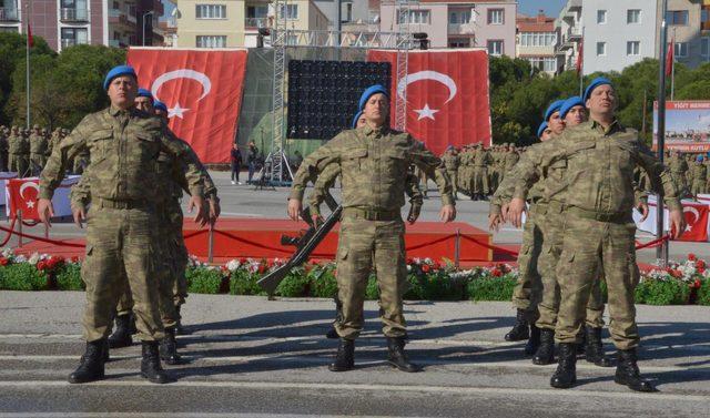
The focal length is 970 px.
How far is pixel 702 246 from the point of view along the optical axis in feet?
60.7

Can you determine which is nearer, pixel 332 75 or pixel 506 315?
pixel 506 315

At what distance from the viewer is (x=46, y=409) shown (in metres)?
6.30

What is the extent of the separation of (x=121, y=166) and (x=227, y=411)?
1962 mm

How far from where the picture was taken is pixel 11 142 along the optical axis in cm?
3447

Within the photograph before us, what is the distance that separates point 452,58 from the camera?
45.9 meters

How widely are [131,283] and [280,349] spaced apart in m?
1.74

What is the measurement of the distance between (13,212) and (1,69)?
56091mm

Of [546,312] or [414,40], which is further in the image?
[414,40]

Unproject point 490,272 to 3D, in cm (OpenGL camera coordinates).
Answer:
(159, -74, -1138)

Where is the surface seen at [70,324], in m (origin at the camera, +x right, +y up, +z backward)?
(-2.75, -1.12, -9.41)

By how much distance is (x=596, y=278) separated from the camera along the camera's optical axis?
7141 mm

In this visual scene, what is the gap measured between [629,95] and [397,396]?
62724 mm

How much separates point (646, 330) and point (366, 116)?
372cm

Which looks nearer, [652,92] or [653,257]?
[653,257]

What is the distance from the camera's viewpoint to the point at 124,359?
25.9ft

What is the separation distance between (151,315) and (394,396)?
6.14 feet

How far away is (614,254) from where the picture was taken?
22.8 ft

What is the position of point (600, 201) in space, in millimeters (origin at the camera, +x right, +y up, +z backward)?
(1750, 55, -6930)

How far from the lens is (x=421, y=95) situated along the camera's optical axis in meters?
45.5

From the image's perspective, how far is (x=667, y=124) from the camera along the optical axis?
149 ft

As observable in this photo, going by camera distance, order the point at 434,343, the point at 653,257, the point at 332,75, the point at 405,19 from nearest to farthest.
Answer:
1. the point at 434,343
2. the point at 653,257
3. the point at 332,75
4. the point at 405,19

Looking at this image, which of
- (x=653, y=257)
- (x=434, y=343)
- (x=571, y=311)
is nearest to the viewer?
(x=571, y=311)
